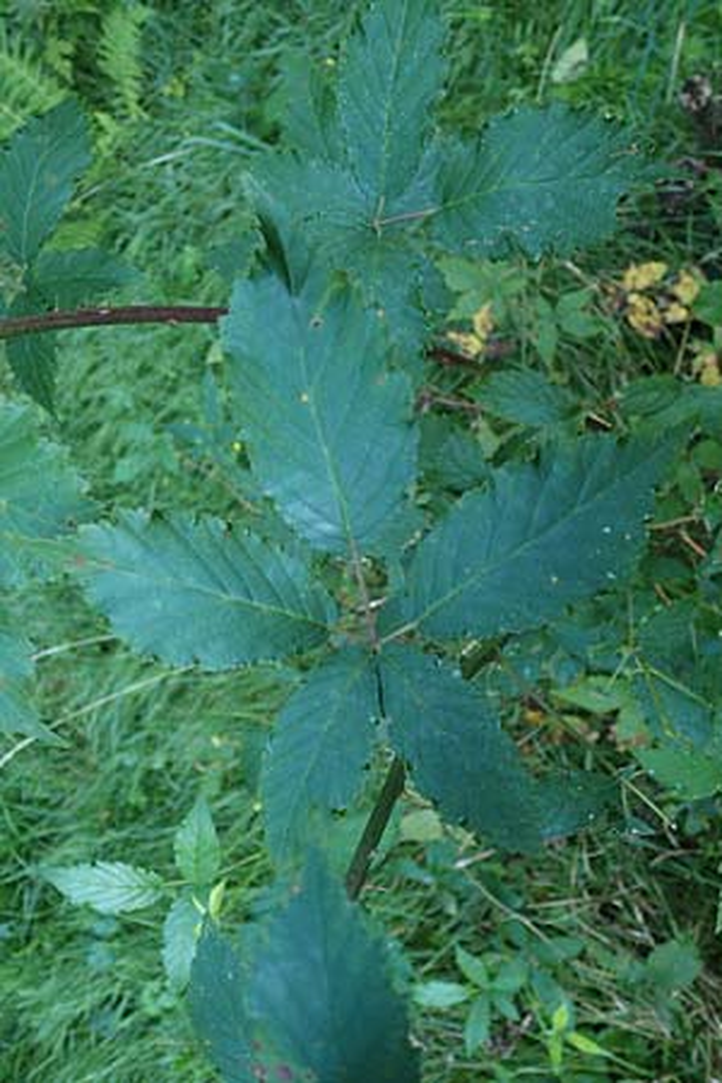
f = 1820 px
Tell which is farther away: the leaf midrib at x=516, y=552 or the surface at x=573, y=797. The surface at x=573, y=797 is further away.
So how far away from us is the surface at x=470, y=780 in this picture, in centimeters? Estimated at 48.3 cm.
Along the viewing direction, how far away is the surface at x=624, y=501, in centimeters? 47.9 cm, roughly.
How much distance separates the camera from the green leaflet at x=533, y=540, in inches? Roughly 19.2 in from the viewpoint.
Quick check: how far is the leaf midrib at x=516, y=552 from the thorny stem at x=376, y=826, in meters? ~0.090 m
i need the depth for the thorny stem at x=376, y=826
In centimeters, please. 51.4 cm, roughly.
